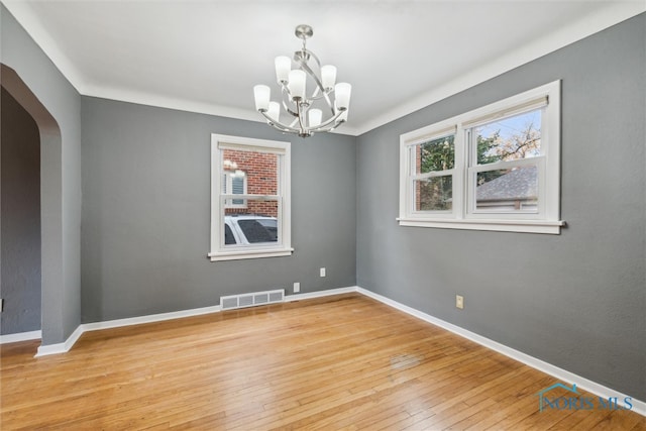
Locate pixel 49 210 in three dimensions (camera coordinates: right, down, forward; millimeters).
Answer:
(-2364, -44, 2428)

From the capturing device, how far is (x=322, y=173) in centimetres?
419

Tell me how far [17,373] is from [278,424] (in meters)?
2.14

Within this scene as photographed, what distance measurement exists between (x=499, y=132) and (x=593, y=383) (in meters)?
2.06

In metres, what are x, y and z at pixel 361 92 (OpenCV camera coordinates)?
(0.43, -1.37, 3.12)

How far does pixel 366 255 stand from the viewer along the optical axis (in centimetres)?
426

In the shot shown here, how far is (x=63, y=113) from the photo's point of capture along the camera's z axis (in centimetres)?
250

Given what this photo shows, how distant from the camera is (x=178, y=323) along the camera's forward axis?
3.16m

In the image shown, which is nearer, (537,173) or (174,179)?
(537,173)

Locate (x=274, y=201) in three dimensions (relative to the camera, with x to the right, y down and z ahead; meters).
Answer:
(-0.69, -0.20, 3.95)

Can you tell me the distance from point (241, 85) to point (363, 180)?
85.7 inches

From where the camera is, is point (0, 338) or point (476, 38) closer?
point (476, 38)

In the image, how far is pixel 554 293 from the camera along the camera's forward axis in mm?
2152

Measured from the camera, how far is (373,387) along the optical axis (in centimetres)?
201

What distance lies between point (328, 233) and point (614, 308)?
120 inches

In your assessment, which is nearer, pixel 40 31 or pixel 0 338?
pixel 40 31

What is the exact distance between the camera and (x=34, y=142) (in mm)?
2711

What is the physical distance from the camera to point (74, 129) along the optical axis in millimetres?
2748

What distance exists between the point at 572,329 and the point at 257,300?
10.4ft

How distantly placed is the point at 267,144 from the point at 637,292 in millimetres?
3687

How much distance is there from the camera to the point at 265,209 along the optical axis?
3.91 metres

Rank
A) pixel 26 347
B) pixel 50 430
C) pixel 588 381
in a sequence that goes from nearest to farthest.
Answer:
pixel 50 430, pixel 588 381, pixel 26 347

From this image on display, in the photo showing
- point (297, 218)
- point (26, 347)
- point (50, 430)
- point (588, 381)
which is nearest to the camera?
point (50, 430)
